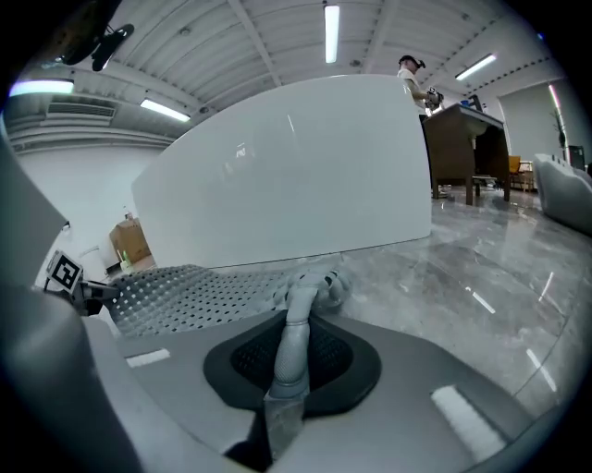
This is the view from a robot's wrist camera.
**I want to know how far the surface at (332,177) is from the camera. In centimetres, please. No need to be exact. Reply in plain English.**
I'd say 37 centimeters.

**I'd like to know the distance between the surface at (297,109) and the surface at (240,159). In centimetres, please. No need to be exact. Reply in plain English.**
Estimated: 22 centimeters.

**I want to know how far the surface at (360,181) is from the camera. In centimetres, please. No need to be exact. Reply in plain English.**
About 36 centimeters from the camera.

